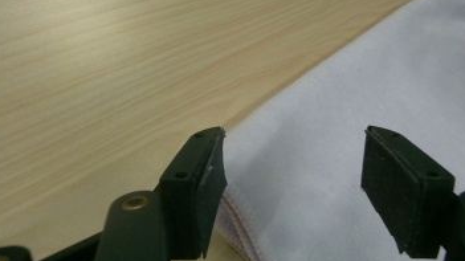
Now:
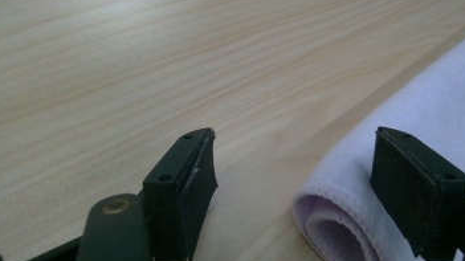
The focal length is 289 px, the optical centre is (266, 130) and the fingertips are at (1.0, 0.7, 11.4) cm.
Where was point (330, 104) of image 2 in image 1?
[230, 103]
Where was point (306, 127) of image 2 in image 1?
[207, 125]
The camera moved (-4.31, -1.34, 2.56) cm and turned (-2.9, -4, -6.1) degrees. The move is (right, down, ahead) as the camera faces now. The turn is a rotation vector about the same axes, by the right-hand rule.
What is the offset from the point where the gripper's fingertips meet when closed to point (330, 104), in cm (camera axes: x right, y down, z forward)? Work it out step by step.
Same point in image 1: (230, 103)
Lens distortion: small
Without the rotation = (230, 103) rotated by (2.9, 4, 6.1) degrees = (254, 86)
Disparity in x = 254 - 330 = -76 px
Pixels from centre = 254 - 266 = -12 px
Depth = (focal length * move right - pixels from centre * move ahead) / disparity = (289 * (-4.31) - (-12) * 2.56) / (-76) = (-1245.59 - (-30.72)) / (-76) = -1214.87 / (-76) = 16.0 cm
Right of the camera = (x - centre x) * depth / focal length = (330 - 266) * 16.0 / 289 = 3.5 cm
Down from the camera = (y - centre y) * depth / focal length = (104 - 130) * 16.0 / 289 = -1.4 cm
Offset = (right, down, depth) - fingertips = (3.5, -1.4, 16.0) - (1.0, 0.7, 11.4) = (2.5, -2.1, 4.6) cm
Would closing now pinch that exact spot? no
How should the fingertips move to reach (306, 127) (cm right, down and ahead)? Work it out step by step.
Same point in image 1: (207, 125)
Lens distortion: small
Without the rotation = (207, 125) rotated by (2.9, 4, 6.1) degrees = (229, 105)
Disparity in x = 229 - 306 = -77 px
Pixels from centre = 229 - 266 = -37 px
Depth = (focal length * move right - pixels from centre * move ahead) / disparity = (289 * (-4.31) - (-37) * 2.56) / (-77) = (-1245.59 - (-94.72)) / (-77) = -1150.87 / (-77) = 14.9 cm
Right of the camera = (x - centre x) * depth / focal length = (306 - 266) * 14.9 / 289 = 2.1 cm
Down from the camera = (y - centre y) * depth / focal length = (127 - 130) * 14.9 / 289 = -0.2 cm
Offset = (right, down, depth) - fingertips = (2.1, -0.2, 14.9) - (1.0, 0.7, 11.4) = (1.1, -0.9, 3.5) cm
Would closing now pinch that exact spot? no
